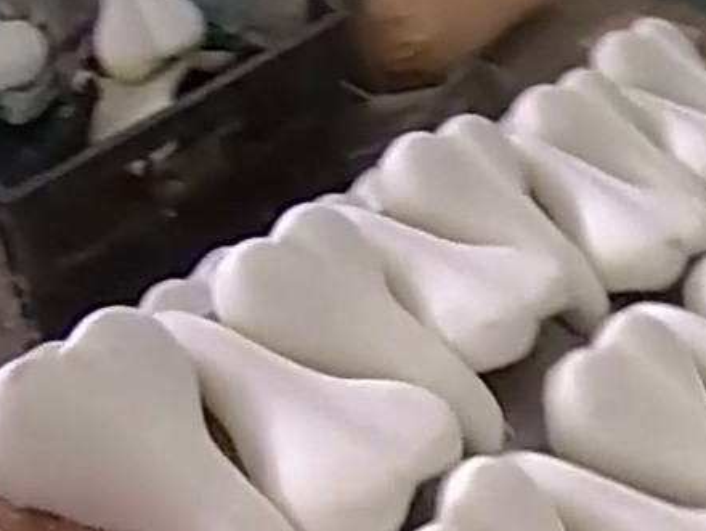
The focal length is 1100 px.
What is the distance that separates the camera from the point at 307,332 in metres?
0.855

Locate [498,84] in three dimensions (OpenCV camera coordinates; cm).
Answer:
(26.4, -32.9, 200.9)

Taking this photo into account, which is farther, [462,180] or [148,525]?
[462,180]

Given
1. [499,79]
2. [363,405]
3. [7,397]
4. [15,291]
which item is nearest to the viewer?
[7,397]

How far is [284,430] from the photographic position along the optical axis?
0.753 m

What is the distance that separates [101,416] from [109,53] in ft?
3.280

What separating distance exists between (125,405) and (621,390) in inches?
15.51

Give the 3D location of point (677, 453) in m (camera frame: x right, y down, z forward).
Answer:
(0.251, 0.145, 0.847)

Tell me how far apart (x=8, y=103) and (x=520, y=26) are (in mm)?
1105

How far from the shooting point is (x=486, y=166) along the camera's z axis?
1070 mm

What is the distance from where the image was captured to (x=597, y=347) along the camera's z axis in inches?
35.71

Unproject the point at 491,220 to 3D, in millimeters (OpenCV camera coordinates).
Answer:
(130, -42, 1028)

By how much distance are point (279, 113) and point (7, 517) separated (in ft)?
3.548

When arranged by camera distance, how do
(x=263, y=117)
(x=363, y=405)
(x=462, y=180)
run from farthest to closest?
1. (x=263, y=117)
2. (x=462, y=180)
3. (x=363, y=405)

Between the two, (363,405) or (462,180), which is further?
(462,180)

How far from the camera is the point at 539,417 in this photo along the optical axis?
89.4cm

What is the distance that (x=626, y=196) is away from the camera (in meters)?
1.067

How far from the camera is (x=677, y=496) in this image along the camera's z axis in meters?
0.833

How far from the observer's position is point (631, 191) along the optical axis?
3.549 feet

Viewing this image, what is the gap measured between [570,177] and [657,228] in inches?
3.82

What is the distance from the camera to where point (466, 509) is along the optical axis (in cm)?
73.5

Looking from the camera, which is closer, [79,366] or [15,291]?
[79,366]

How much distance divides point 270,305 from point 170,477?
18.8 centimetres
